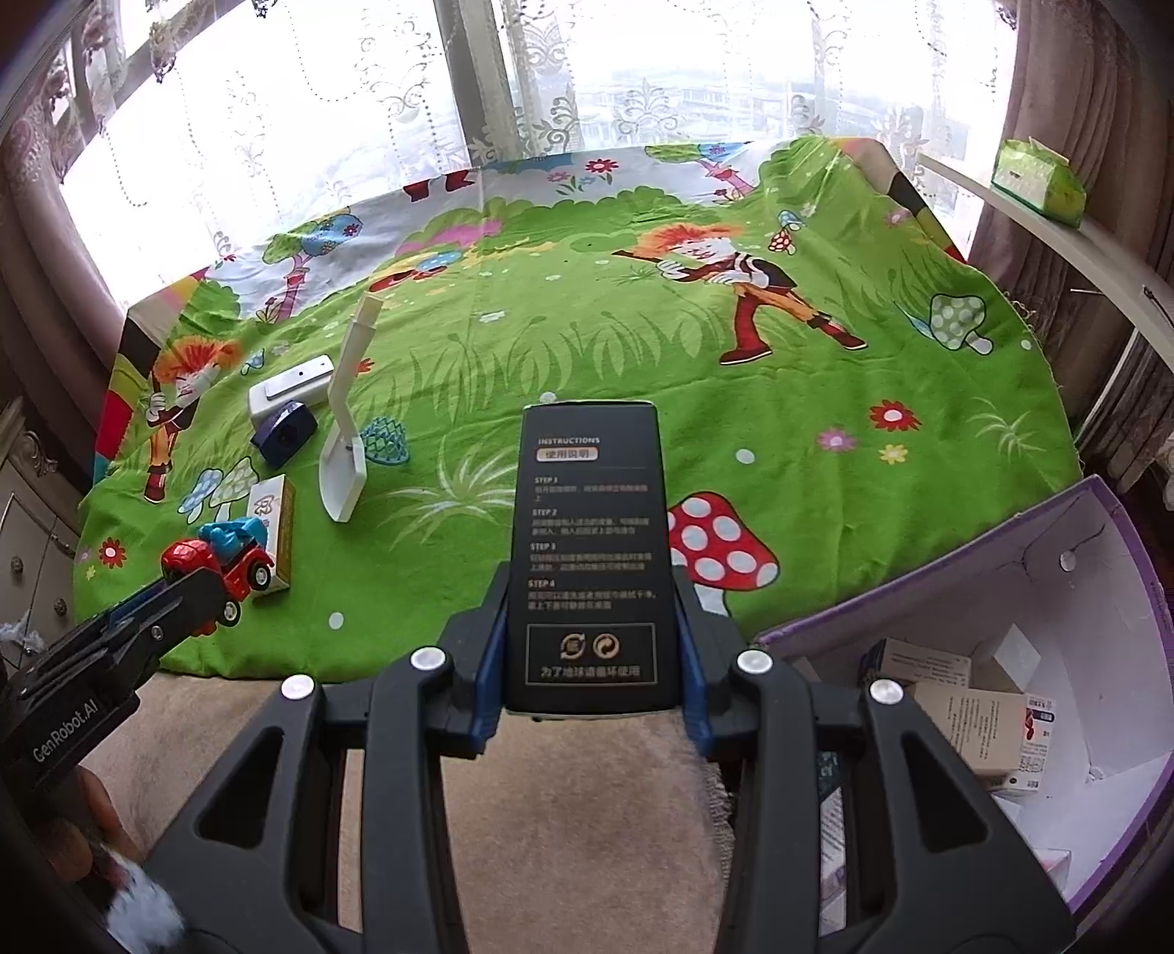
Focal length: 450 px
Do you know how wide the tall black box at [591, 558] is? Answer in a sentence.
The real-world width of the tall black box at [591, 558] is close to 3.7 cm.
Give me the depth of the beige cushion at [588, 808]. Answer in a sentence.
The beige cushion at [588, 808] appears at a camera distance of 11.0 cm.
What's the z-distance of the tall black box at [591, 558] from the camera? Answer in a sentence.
The tall black box at [591, 558] has a depth from the camera of 10.1 cm.
